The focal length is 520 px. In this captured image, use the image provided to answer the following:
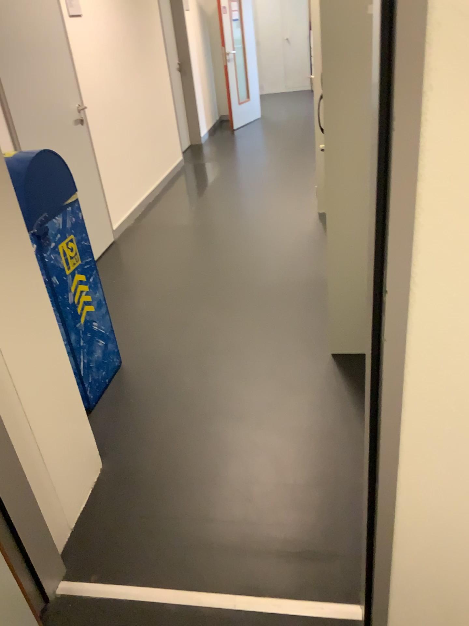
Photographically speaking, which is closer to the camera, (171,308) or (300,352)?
(300,352)

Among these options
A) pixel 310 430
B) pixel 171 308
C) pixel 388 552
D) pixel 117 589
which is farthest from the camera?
pixel 171 308

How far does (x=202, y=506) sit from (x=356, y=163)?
4.59 feet

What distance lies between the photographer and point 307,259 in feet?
11.4

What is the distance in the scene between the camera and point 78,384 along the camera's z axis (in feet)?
7.28

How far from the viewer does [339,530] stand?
1.62 metres

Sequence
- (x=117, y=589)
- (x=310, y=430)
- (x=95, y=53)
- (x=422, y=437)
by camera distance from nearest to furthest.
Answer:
(x=422, y=437) < (x=117, y=589) < (x=310, y=430) < (x=95, y=53)

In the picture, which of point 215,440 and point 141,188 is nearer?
point 215,440

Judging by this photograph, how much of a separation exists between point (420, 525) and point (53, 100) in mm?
3224

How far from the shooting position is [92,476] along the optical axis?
192 centimetres

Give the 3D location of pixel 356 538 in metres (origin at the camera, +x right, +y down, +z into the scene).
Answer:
(0.38, 0.71, 1.59)

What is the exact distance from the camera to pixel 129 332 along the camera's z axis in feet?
9.36

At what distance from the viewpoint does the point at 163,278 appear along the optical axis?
3.41 meters

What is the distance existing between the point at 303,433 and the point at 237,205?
2.92 metres

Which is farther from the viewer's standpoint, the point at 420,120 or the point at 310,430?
the point at 310,430

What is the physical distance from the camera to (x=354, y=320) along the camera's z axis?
241cm

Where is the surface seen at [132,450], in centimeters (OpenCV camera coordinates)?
(-40, 57, 204)

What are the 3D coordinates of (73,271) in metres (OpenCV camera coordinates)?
(-0.67, -0.15, 2.18)

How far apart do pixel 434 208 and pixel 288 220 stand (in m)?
3.42

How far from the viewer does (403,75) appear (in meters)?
0.66

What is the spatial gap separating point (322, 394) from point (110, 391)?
3.20ft

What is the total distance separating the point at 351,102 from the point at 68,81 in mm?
2306

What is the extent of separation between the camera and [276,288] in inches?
123
